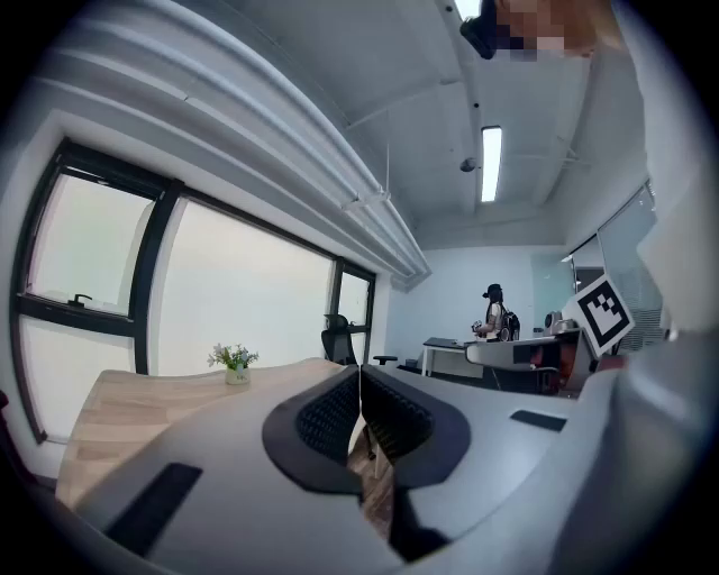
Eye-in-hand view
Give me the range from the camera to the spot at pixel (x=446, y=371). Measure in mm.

around 2802 mm

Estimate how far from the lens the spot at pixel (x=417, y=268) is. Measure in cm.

around 309.6 cm

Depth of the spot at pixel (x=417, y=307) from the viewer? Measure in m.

around 3.317 m

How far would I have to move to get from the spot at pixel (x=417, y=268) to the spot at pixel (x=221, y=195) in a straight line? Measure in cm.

around 301.9 cm

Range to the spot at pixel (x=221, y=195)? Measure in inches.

around 33.2 in

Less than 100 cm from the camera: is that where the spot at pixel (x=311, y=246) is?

no

